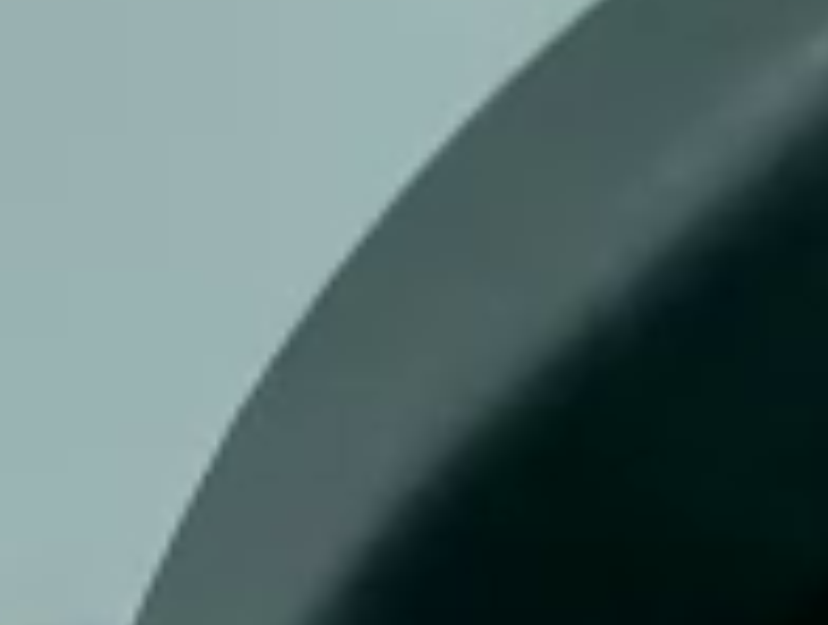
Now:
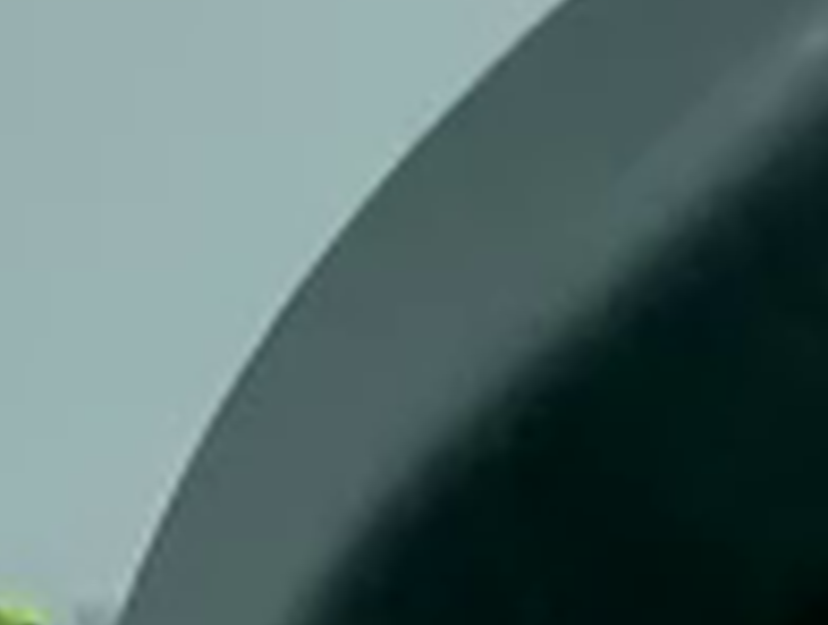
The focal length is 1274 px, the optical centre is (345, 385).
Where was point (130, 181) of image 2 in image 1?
[87, 239]
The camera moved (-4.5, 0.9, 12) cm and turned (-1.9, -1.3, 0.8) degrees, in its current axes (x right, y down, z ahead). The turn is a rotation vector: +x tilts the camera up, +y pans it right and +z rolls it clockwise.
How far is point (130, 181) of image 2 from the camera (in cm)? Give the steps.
In image 1: (87, 239)
Lens distortion: small
With the camera's turn undone = (87, 239) rotated by (1.9, 1.3, -0.8) degrees = (114, 200)
Parallax in y = 200 - 181 = 19 px
Pixels from centre = 200 - 385 = -185 px
Depth = (focal length * move down - pixels from centre * move ahead) / parallax = (1274 * 0.9 - (-185) * 12) / 19 = (1146.6 - (-2220)) / 19 = 3366.6 / 19 = 177.2 cm
